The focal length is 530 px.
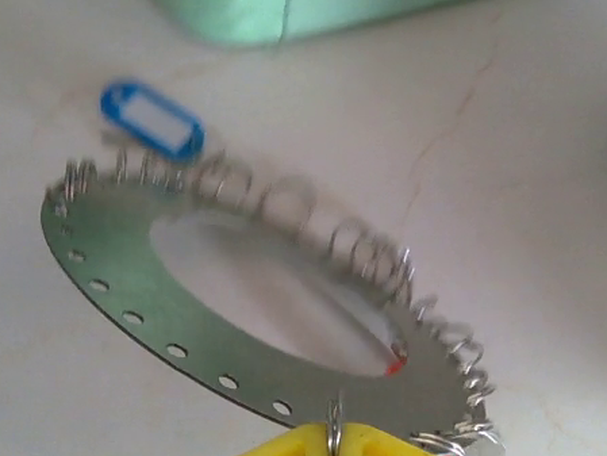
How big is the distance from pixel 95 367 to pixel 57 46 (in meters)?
0.142

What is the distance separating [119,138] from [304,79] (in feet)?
0.295

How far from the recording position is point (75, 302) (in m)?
0.206

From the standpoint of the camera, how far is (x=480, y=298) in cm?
23.5

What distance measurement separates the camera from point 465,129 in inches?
10.46

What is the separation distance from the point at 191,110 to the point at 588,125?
20.7 cm

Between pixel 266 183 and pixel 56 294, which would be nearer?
pixel 56 294

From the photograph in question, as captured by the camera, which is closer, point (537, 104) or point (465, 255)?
point (465, 255)

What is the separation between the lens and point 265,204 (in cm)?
23.3

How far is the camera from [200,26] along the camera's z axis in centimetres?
24.7

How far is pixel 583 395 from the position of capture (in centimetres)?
22.7

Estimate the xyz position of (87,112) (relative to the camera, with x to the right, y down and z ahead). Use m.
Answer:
(-0.092, -0.049, 0.234)

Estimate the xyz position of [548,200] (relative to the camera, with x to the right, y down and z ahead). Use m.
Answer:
(0.122, -0.013, 0.260)

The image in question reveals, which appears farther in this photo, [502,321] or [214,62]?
[214,62]

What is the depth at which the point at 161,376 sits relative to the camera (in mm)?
201

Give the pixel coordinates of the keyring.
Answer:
(137,298)

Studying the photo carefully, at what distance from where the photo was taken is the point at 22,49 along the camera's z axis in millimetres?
239

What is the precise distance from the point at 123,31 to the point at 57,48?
0.030 meters
